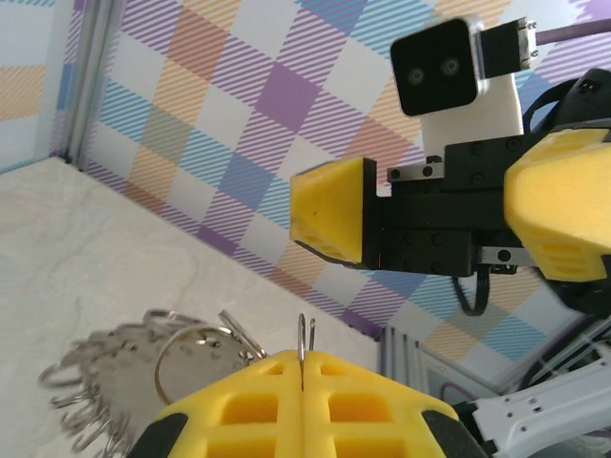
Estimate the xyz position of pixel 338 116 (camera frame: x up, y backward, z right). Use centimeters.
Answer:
(19.2, -63.4, 6.5)

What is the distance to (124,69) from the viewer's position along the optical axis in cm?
67.0

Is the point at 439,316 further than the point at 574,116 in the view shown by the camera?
Yes

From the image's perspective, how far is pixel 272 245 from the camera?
0.766m

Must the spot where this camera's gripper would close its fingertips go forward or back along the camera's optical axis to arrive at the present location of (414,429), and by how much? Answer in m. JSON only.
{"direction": "back", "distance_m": 0.034}

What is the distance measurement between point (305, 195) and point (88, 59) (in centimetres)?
66.3

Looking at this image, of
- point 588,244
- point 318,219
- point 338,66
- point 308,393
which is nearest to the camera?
point 308,393

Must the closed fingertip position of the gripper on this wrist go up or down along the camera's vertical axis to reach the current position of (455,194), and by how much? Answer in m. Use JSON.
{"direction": "up", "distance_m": 0.054}

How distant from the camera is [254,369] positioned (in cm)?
8.0

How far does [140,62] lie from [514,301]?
2.688 ft

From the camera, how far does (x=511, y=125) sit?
0.181 m

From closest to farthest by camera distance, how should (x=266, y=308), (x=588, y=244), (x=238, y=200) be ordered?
1. (x=588, y=244)
2. (x=266, y=308)
3. (x=238, y=200)

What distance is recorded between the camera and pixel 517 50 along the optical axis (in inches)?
6.66

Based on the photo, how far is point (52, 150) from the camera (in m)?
0.711

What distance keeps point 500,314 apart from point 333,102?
517mm

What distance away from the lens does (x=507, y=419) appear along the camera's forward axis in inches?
16.66

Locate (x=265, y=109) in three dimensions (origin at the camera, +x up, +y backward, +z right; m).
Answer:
(0.211, -0.653, -0.060)

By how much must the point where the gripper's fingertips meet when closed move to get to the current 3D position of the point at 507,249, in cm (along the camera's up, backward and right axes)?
(2.6, -9.0, 10.1)

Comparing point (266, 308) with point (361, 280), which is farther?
point (361, 280)

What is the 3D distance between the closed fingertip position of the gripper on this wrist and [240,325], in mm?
512

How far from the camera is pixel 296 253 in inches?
30.07

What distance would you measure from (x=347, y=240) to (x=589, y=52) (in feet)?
1.882

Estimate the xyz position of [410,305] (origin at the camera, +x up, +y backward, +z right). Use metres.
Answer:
(-0.153, -0.759, 0.225)

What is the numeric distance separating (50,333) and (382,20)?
0.619 metres

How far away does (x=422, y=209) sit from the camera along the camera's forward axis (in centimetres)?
20.4

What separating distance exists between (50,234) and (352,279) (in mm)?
530

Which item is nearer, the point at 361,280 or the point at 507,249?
the point at 507,249
